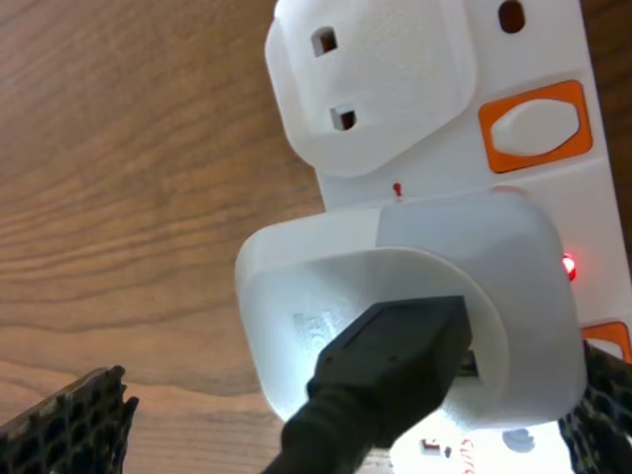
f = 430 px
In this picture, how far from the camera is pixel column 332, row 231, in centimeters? 8.1 cm.
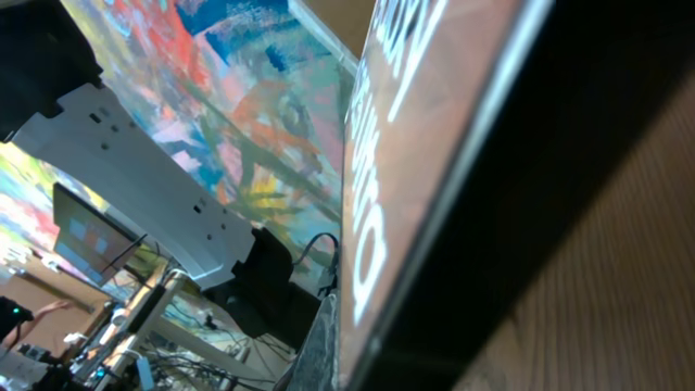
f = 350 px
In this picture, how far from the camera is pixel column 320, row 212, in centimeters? 123.9 cm.
